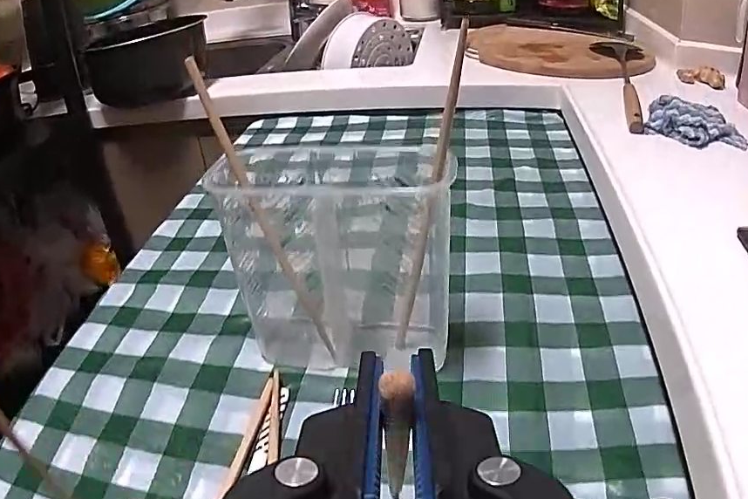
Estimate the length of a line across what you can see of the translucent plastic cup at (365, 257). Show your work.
True span ~ 14.5 cm
Opposite edges: (229, 257), (448, 257)
Apparent span = 448 - 229 = 219 px
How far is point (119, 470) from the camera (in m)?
0.309
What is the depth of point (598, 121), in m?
0.613
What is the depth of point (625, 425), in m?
0.320
